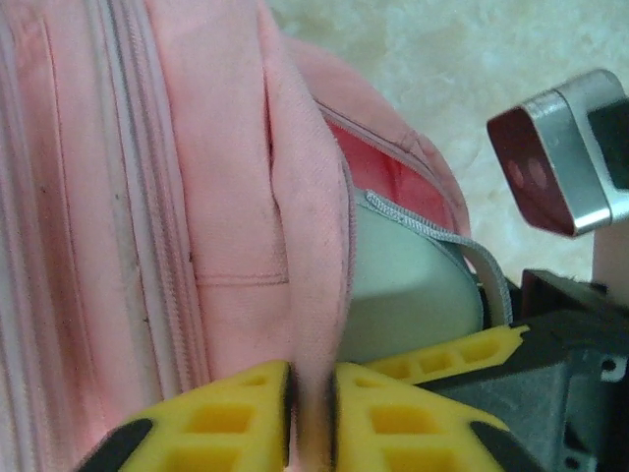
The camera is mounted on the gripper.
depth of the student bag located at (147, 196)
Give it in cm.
11 cm
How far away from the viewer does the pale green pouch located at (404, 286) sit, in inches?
4 in
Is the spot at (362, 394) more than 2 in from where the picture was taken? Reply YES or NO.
YES
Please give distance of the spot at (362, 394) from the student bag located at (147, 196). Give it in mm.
77 mm
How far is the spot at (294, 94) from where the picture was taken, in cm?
10 cm
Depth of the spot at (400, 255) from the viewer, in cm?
11 cm
